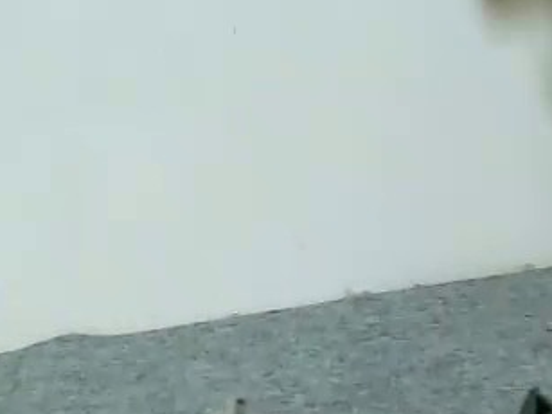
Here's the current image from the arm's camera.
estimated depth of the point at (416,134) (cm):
48.9
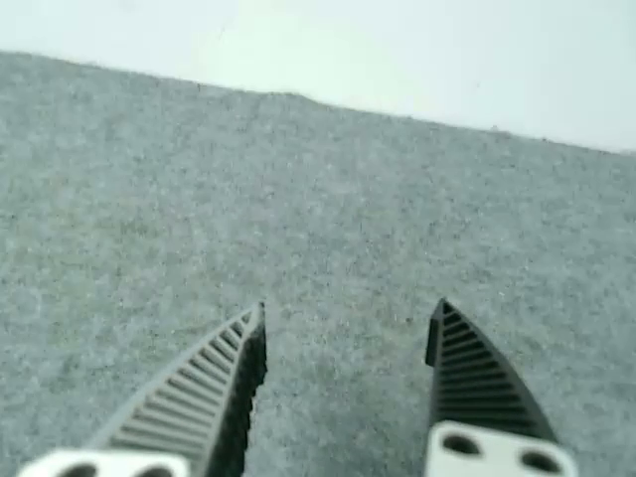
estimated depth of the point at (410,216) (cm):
31.0
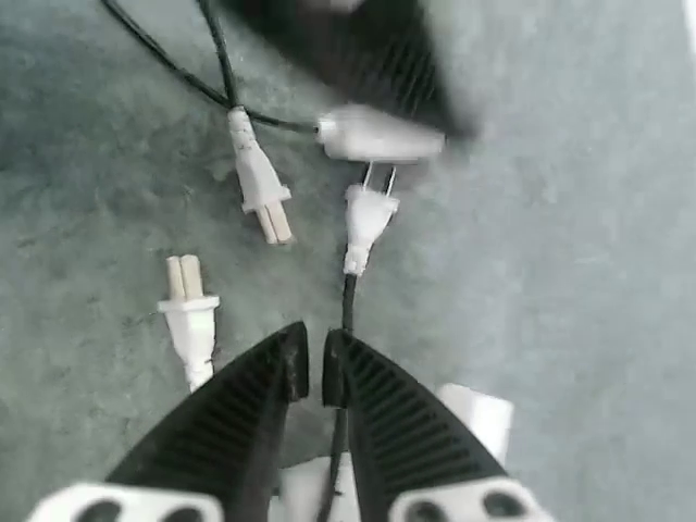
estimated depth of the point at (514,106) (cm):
28.7
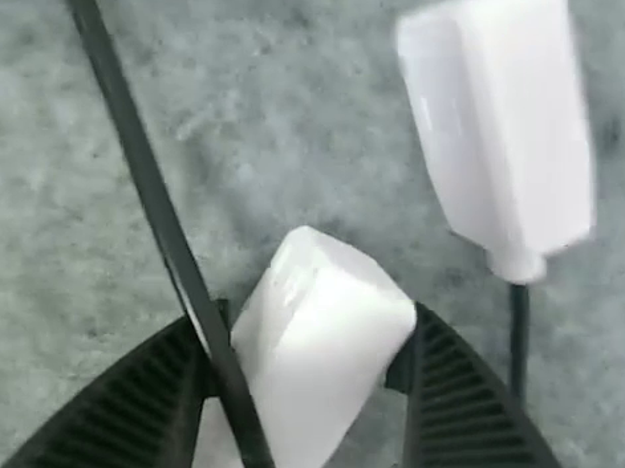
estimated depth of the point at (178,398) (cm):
10.0
